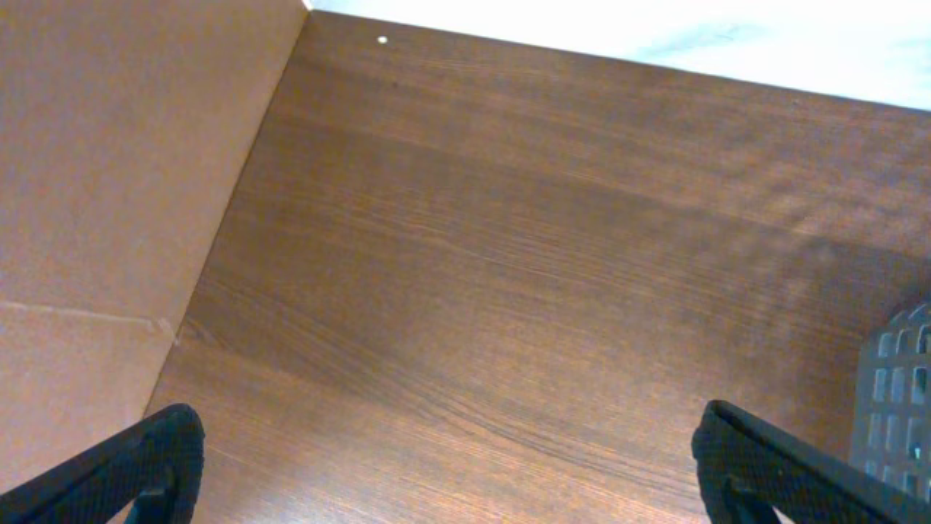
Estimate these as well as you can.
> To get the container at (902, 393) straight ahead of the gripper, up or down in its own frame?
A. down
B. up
A
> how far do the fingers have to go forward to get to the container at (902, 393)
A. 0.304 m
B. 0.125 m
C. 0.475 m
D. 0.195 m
D
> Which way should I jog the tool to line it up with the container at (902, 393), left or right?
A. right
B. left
A
